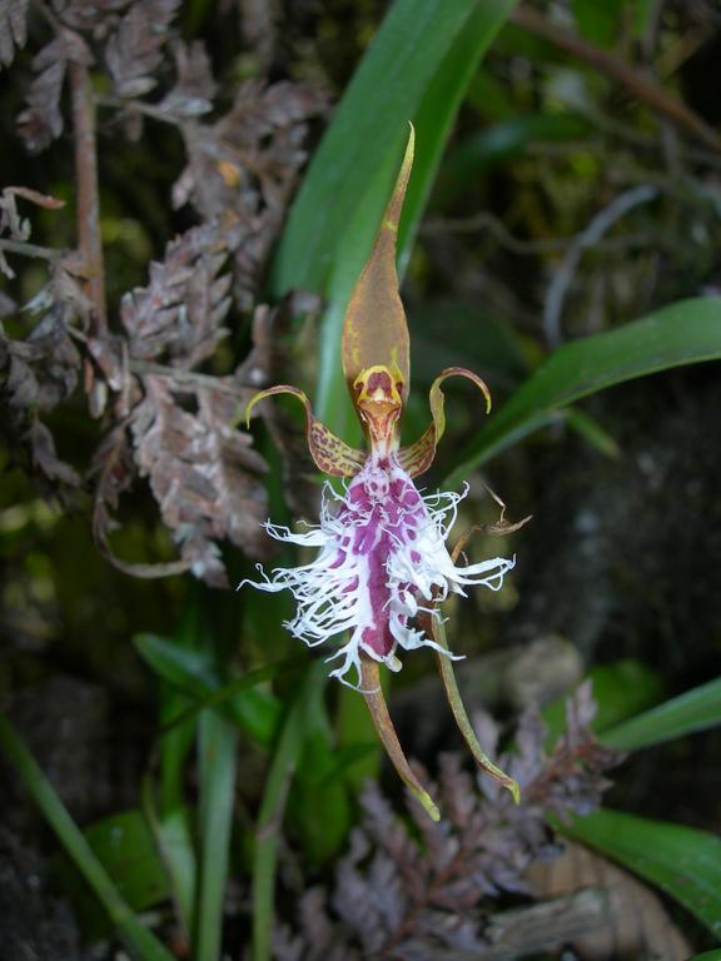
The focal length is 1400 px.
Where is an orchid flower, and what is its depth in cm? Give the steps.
Pixel: (379, 513)
Opposite edges: (409, 138), (434, 818)
Size in pixels = sqrt((434 - 409)^2 + (818 - 138)^2) = 680 px
Physical size ≈ 8.0 cm
Distance from the camera = focal length * physical size / size in pixels = 1400 * 8.0 / 680 = 16.5 cm
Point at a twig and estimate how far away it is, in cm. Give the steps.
Pixel: (89, 193)
Opposite edges: (79, 63), (99, 335)
Size in pixels = sqrt((99 - 79)^2 + (335 - 63)^2) = 273 px
Physical size ≈ 3.7 cm
Distance from the camera = focal length * physical size / size in pixels = 1400 * 3.7 / 273 = 19.0 cm
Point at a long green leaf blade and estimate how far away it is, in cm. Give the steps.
Pixel: (213, 828)
Opposite edges: (208, 959), (218, 716)
Size in pixels = sqrt((218 - 208)^2 + (959 - 716)^2) = 243 px
Physical size ≈ 3.6 cm
Distance from the camera = focal length * physical size / size in pixels = 1400 * 3.6 / 243 = 20.7 cm
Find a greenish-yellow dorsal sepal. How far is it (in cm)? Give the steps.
Pixel: (381, 298)
Opposite edges: (351, 393), (411, 125)
Size in pixels = sqrt((411 - 351)^2 + (393 - 125)^2) = 275 px
Physical size ≈ 3.3 cm
Distance from the camera = focal length * physical size / size in pixels = 1400 * 3.3 / 275 = 16.8 cm
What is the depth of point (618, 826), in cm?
20.2
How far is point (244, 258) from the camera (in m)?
0.202
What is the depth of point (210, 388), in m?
0.186
